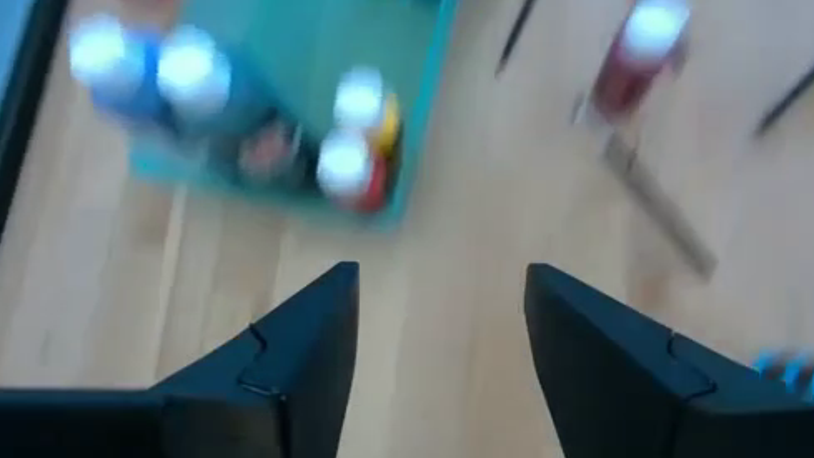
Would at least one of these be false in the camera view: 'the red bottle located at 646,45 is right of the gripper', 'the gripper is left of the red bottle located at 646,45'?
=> No
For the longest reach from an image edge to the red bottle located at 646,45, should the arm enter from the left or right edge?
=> Left
